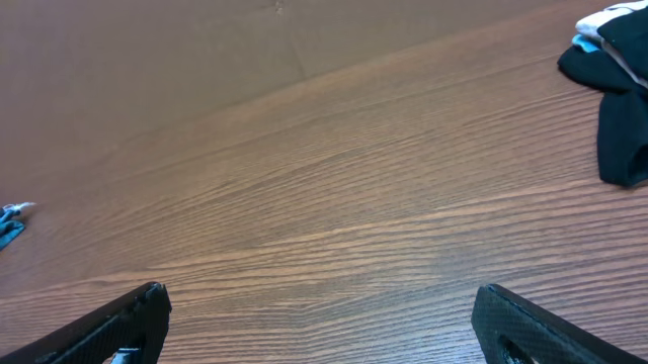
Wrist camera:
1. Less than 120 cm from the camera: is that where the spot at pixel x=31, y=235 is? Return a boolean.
True
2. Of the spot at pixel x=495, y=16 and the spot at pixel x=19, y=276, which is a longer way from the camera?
spot at pixel x=495, y=16
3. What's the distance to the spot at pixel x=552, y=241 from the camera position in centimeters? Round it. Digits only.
24
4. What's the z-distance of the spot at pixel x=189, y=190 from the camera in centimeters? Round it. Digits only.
46
